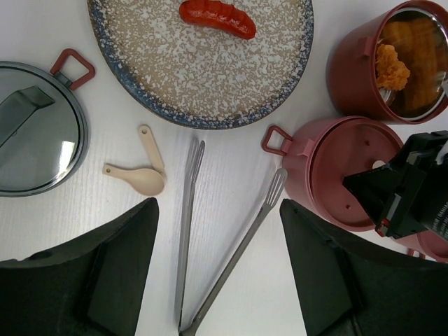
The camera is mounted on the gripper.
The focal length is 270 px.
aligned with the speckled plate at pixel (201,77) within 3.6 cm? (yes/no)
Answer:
no
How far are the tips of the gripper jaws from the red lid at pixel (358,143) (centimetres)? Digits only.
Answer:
27.6
